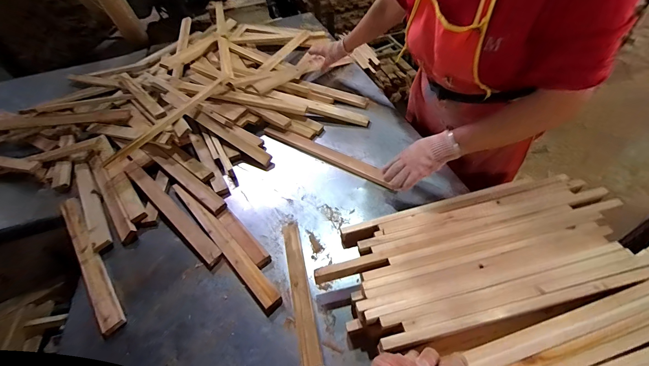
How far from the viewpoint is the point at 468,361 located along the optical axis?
440 millimetres

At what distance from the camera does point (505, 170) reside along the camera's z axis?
2.817 feet

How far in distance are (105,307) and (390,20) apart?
3.563 ft

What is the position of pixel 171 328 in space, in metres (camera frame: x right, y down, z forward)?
(-0.317, 0.301, 0.593)

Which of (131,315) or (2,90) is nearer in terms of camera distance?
(131,315)

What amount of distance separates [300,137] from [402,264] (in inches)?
22.49

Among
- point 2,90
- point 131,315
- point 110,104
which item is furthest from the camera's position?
point 2,90

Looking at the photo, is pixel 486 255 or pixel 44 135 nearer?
pixel 486 255

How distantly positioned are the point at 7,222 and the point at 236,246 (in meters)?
0.742

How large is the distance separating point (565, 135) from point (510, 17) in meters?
1.738

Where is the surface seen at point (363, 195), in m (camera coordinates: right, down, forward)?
(0.106, 0.034, 0.786)

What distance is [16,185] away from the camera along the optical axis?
0.911 meters

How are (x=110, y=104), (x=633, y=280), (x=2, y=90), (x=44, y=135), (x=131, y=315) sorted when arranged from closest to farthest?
(x=633, y=280) < (x=131, y=315) < (x=44, y=135) < (x=110, y=104) < (x=2, y=90)

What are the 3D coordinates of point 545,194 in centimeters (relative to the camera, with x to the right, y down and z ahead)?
(49.6, 2.6, 64.2)

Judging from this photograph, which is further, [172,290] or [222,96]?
[222,96]

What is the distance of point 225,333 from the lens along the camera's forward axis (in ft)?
1.899

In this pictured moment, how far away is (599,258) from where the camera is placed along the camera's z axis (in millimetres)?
531

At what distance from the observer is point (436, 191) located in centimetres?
77.4

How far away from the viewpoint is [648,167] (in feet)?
5.583

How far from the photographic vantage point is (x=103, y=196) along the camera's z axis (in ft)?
2.746

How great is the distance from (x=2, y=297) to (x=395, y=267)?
1.247 meters

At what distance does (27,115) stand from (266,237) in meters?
1.102

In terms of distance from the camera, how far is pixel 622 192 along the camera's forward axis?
1.620 metres
